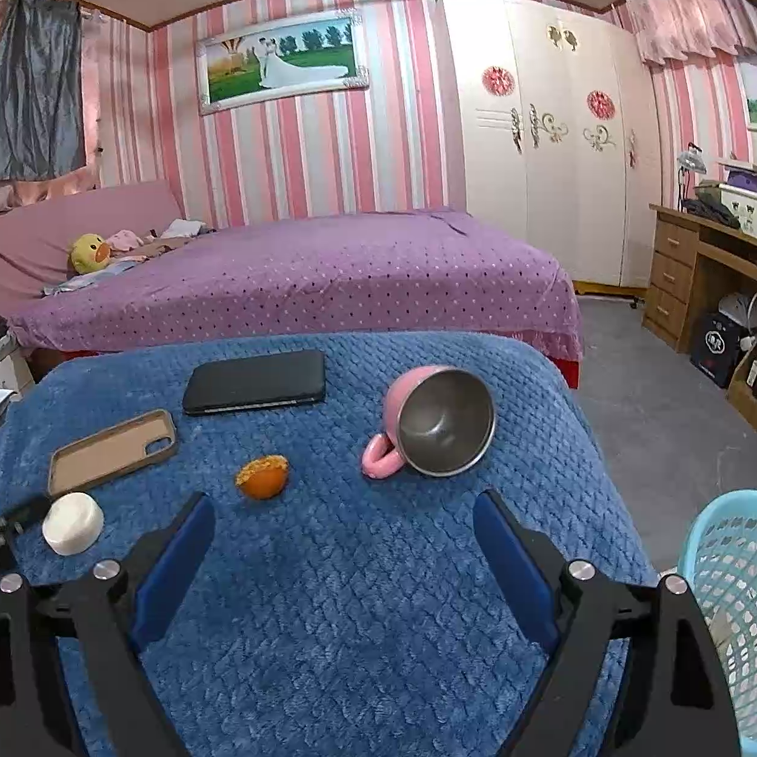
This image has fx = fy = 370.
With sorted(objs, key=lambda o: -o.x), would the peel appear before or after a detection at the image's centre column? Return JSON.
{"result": "after"}
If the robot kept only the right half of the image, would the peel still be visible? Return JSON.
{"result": "no"}
